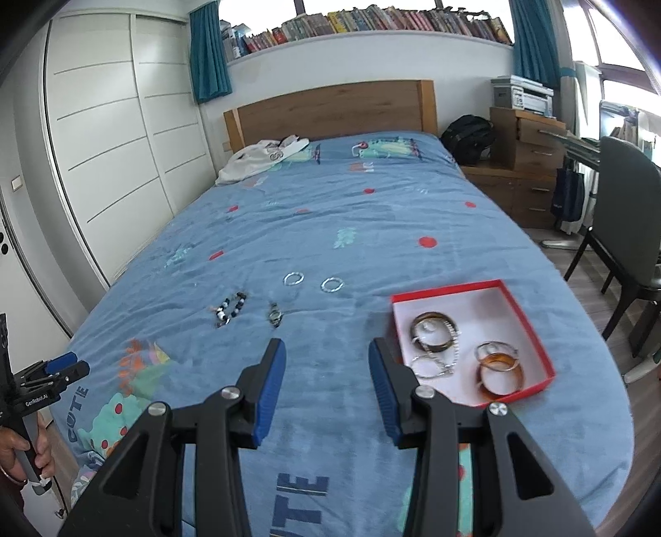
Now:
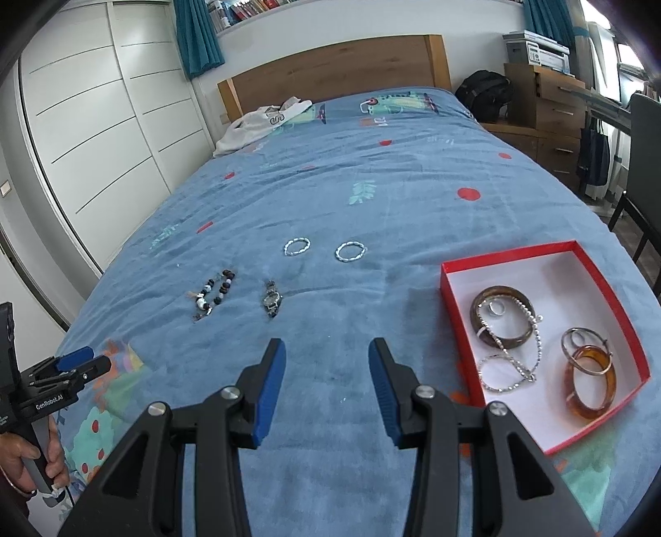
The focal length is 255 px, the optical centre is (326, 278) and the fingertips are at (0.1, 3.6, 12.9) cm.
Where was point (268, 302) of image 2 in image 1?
[273, 317]
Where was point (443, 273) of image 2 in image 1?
[392, 302]
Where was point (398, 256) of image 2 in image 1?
[365, 289]
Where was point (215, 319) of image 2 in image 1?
[232, 327]
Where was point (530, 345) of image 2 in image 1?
[450, 350]
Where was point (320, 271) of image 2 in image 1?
[310, 298]
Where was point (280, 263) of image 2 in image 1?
[281, 290]
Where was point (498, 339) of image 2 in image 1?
[426, 346]
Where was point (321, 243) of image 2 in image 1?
[311, 278]
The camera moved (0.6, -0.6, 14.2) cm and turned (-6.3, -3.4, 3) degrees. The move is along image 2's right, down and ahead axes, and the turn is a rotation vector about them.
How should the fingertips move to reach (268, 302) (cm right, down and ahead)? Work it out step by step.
In image 1: (273, 317)
Lens distortion: small
Corrected for the turn = (273, 317) rotated by (6.3, 3.4, -3) degrees = (290, 291)
Parallax in x = 290 - 268 = 22 px
Pixels from centre = 290 - 326 = -36 px
Depth = (focal length * move right - pixels from centre * move ahead) / parallax = (255 * 0.6 - (-36) * 14.2) / 22 = (153 - (-511.2)) / 22 = 664.2 / 22 = 30.2 cm
Right of the camera = (x - centre x) * depth / focal length = (268 - 326) * 30.2 / 255 = -6.9 cm
Down from the camera = (y - centre y) * depth / focal length = (302 - 278) * 30.2 / 255 = 2.8 cm
From the fingertips = (right, down, depth) - fingertips = (-6.9, 2.8, 30.2) - (0.1, 3.6, 12.9) = (-7.0, -0.8, 17.3) cm
Between the fingers? no
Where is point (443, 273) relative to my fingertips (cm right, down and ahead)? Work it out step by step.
In image 1: (392, 302)
Lens distortion: too large to triangulate
Depth: about 23.9 cm
Right of the camera: about 11.9 cm
Down from the camera: about -0.5 cm
From the fingertips = (right, down, depth) - fingertips = (11.9, -0.5, 23.9) - (0.1, 3.6, 12.9) = (11.8, -4.1, 11.0) cm
Between the fingers? no
